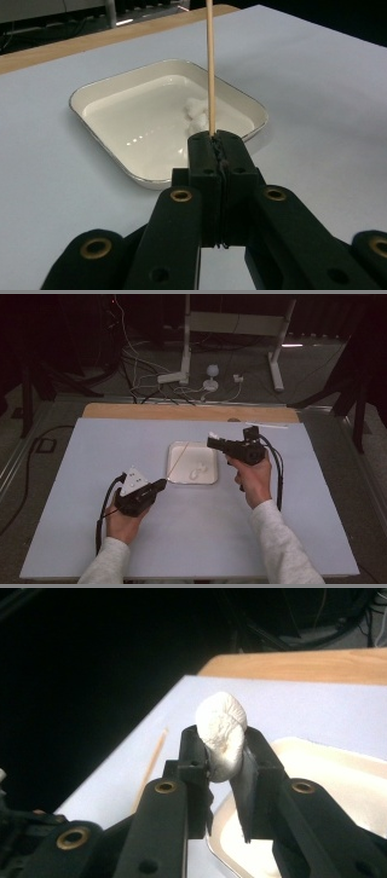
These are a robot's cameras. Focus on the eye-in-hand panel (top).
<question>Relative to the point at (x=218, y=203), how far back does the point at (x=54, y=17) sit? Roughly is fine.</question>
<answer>73 inches.</answer>
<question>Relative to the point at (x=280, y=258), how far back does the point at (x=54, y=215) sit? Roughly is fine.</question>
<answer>5 inches.</answer>
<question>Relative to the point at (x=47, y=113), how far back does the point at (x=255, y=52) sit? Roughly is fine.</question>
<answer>5 inches.</answer>
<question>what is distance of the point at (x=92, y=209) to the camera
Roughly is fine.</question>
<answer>7 inches.</answer>
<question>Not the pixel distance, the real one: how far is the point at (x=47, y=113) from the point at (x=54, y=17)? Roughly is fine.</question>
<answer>82 inches.</answer>
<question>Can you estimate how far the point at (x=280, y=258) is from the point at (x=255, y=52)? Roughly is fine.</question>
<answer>15 inches.</answer>
